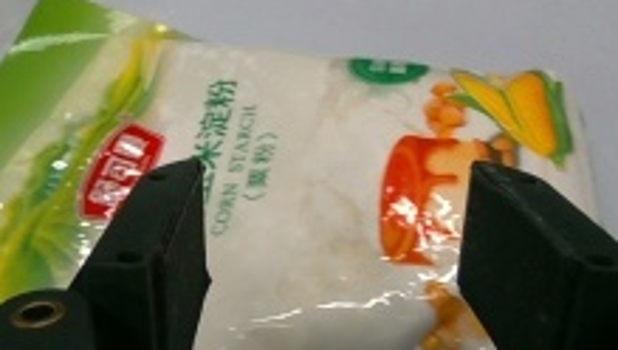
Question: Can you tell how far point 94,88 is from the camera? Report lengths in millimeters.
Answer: 217 mm.

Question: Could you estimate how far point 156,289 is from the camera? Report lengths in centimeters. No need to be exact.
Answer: 7 cm.

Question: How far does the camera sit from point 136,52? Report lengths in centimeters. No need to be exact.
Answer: 23 cm.

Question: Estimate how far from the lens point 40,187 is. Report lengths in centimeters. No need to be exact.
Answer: 18 cm.

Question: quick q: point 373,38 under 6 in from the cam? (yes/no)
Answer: No.

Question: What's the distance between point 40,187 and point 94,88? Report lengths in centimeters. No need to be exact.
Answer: 5 cm.

